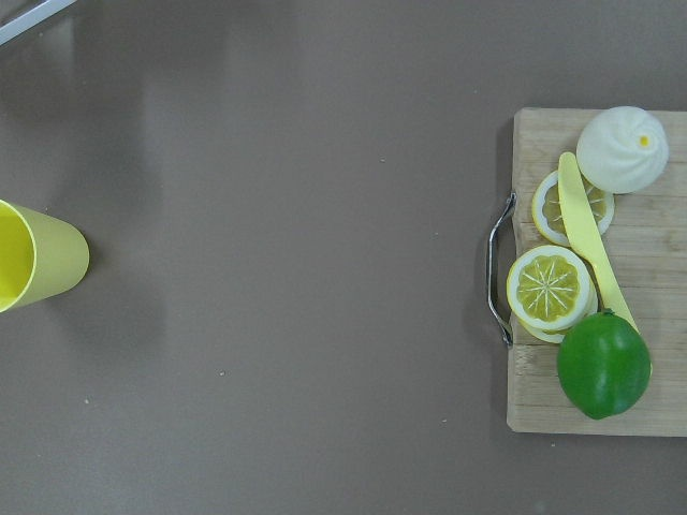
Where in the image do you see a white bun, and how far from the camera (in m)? x=623, y=148, 0.32 meters
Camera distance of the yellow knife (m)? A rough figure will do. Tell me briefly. About 0.35 meters from the camera.
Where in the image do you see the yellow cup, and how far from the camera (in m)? x=38, y=258, 0.31 meters
